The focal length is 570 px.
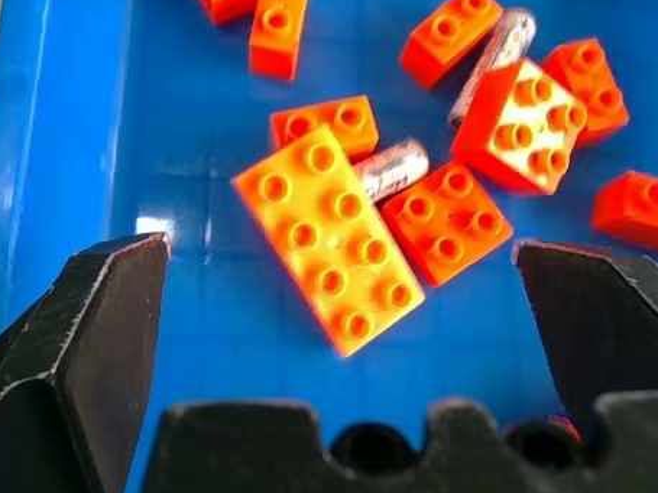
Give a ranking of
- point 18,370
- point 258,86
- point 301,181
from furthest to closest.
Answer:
point 258,86, point 301,181, point 18,370

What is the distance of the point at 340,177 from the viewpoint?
16.0 cm

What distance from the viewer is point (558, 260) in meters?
0.088

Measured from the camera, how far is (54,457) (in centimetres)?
6.0

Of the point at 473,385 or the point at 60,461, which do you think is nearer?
the point at 60,461

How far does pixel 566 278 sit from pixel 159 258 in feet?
0.219

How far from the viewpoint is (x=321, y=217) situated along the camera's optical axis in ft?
0.521

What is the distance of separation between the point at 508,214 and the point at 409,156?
0.041 metres

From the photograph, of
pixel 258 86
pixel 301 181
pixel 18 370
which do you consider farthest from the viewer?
pixel 258 86

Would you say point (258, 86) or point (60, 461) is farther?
point (258, 86)

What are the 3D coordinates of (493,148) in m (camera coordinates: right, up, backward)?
(0.049, 0.029, -0.171)

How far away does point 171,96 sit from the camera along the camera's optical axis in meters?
0.183

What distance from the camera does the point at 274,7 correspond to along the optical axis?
17.3 centimetres

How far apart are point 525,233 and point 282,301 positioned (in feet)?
0.275

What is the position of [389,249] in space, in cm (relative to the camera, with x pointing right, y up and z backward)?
(1.7, -0.1, -16.3)

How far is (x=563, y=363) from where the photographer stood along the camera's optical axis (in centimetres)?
9.0

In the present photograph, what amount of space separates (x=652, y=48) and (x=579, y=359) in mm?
181

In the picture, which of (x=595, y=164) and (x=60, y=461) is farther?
(x=595, y=164)

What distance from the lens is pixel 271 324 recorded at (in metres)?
0.169

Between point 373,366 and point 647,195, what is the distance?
100 mm

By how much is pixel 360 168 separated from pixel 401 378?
0.065 m

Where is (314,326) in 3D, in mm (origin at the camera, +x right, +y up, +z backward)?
(-4, -24, -172)

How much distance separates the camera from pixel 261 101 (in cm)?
18.7
